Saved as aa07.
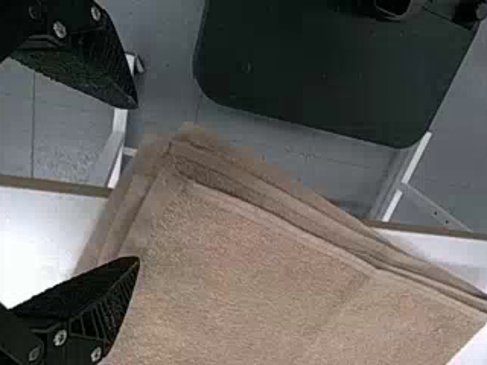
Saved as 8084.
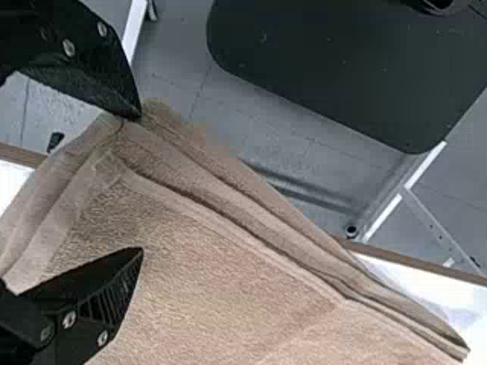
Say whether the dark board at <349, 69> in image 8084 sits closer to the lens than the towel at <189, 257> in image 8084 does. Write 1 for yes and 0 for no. 0
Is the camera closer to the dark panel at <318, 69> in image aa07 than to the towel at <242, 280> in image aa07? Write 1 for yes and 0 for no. 0
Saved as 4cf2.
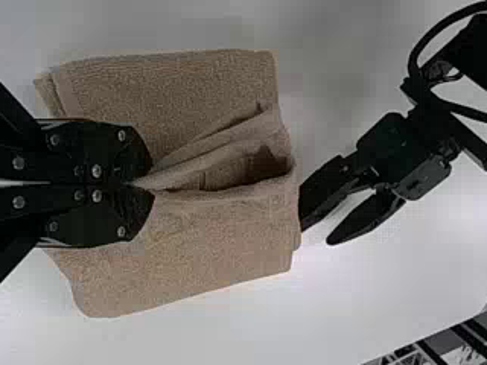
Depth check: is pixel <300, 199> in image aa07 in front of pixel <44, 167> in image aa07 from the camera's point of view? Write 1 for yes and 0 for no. 1
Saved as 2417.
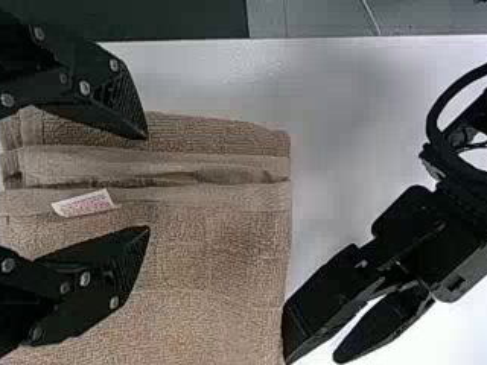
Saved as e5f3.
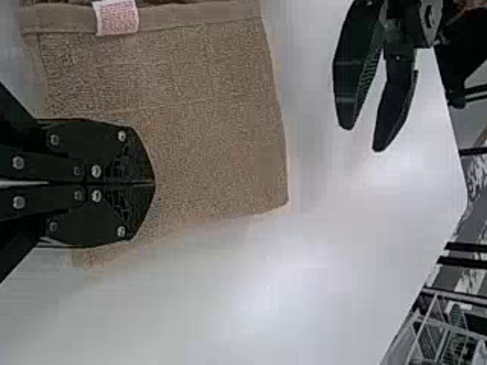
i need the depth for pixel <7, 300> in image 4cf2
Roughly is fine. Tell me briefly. About 293 millimeters.
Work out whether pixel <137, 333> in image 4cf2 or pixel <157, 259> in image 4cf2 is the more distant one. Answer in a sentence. Pixel <137, 333> in image 4cf2 is farther.
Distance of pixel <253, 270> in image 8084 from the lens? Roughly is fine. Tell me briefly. About 226 millimeters from the camera.
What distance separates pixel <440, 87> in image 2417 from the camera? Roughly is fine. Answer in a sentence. I'd say 312 millimeters.
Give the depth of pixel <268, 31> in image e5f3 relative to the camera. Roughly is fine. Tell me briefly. About 363 millimeters.
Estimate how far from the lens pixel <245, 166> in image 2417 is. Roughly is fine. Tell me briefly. About 227 millimeters from the camera.
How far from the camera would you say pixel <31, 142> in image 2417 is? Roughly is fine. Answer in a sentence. The depth is 199 millimeters.
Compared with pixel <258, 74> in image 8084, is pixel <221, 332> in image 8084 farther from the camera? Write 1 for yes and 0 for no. 0
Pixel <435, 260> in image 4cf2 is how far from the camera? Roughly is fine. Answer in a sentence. I'd say 517 millimeters.
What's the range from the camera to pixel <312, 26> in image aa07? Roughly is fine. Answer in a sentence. The camera is 652 millimeters from pixel <312, 26> in image aa07.
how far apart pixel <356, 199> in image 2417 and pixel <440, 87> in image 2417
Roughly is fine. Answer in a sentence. They're about 144 millimeters apart.
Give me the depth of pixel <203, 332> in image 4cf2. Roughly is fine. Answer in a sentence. Its depth is about 389 millimeters.
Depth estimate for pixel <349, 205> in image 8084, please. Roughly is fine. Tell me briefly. Somewhere near 1268 millimeters.
